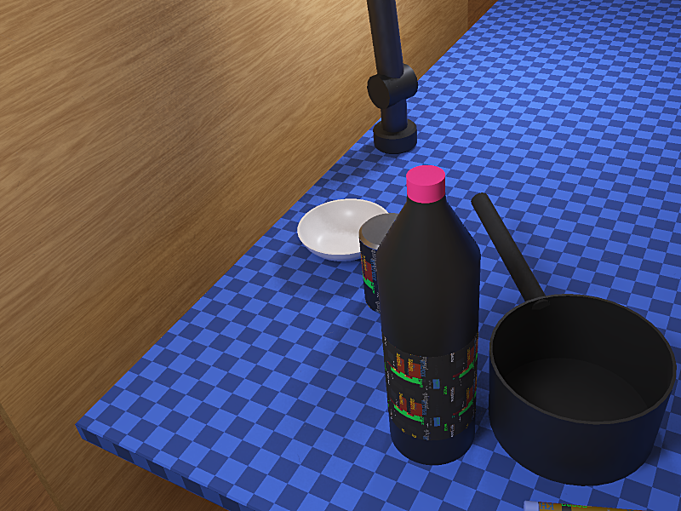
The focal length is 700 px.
Camera-to-pot at (573, 377) range? Estimated at 767 mm.
Which of the bottle at (430, 323) and the bowl at (336, 228) is at the front, depth-wise? Looks like the bottle.
Could you estimate how far point (417, 260) is from the camera? Roughly 557 mm.
At what distance from the camera does point (516, 278) appear? It's roughly 767 mm from the lens.
Find which of point (170, 190) and point (47, 11) lies farther from the camera. Point (170, 190), it's more distant.
Looking at this photo, what's the depth of point (624, 401)? The depth is 736 mm.
